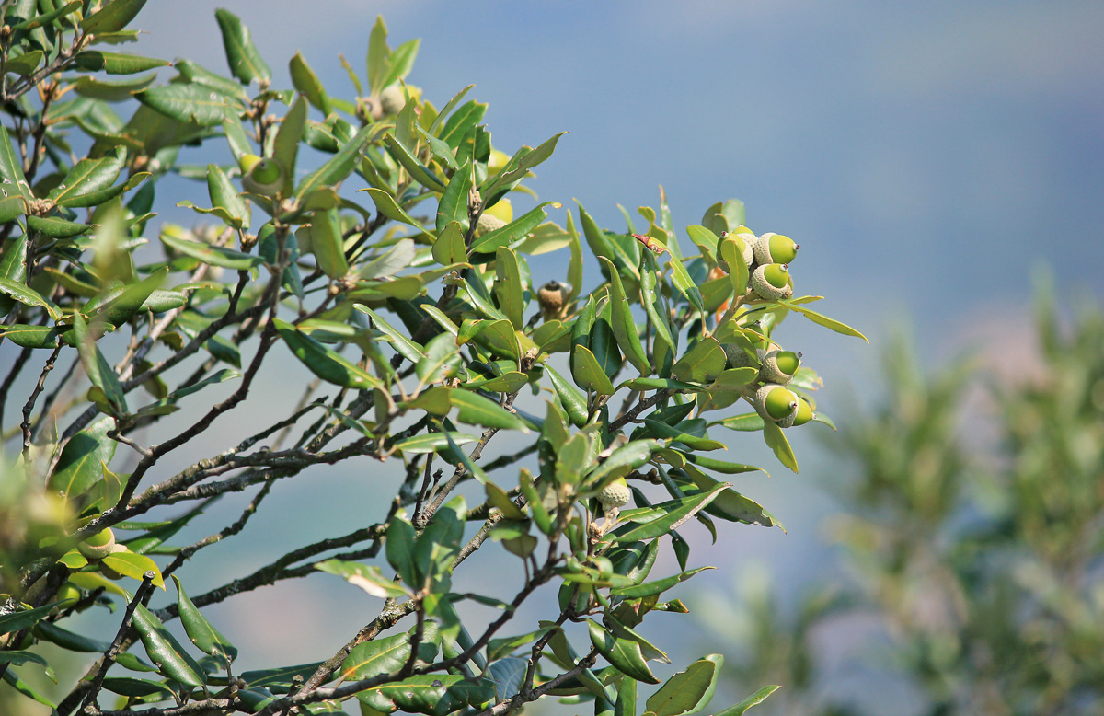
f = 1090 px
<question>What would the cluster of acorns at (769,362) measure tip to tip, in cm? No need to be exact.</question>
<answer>6</answer>
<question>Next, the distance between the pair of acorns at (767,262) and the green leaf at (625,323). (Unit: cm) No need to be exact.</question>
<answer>5</answer>
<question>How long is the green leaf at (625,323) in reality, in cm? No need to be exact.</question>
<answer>4</answer>
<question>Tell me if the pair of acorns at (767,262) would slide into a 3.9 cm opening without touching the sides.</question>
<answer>yes</answer>
